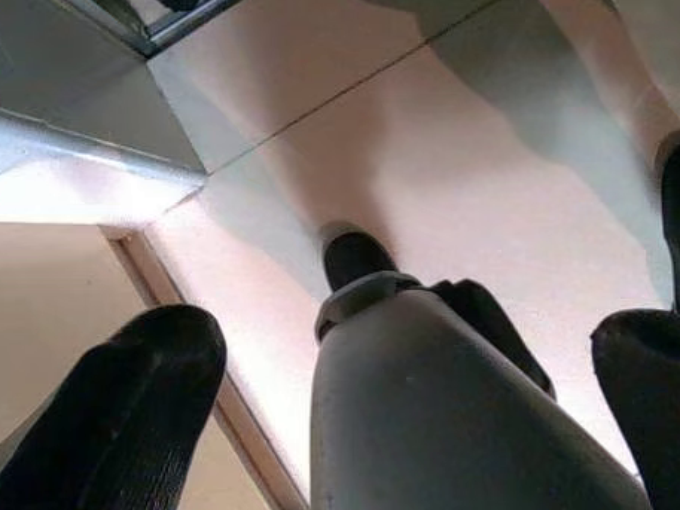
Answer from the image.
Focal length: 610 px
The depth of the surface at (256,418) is 0.650 m.
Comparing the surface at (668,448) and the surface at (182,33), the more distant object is the surface at (182,33).
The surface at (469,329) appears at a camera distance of 0.182 m.
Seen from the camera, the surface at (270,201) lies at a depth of 0.621 m.
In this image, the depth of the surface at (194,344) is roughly 0.092 m.
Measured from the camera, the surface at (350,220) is 0.616 m away.
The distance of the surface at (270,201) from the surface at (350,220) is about 0.084 m.
